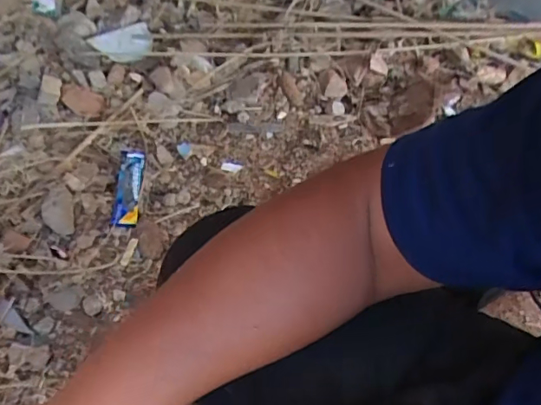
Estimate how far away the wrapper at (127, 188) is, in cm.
100.3
